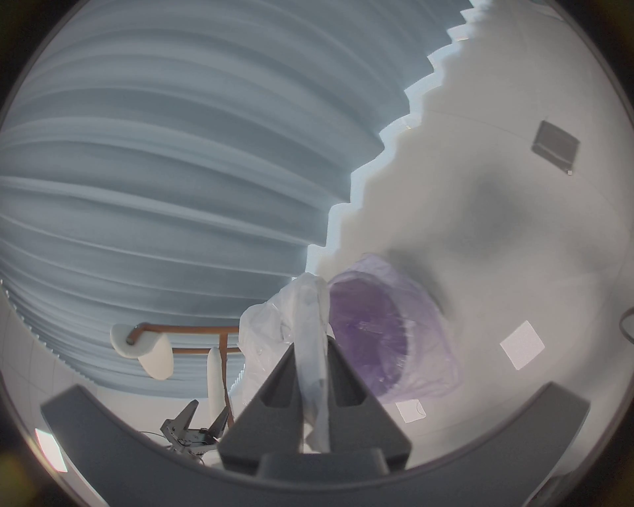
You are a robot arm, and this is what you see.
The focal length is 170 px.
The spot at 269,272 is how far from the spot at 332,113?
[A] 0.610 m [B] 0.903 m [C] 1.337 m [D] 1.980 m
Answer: [A]
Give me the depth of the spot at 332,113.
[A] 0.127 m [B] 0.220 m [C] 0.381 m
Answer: [C]
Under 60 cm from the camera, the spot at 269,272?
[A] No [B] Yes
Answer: [A]
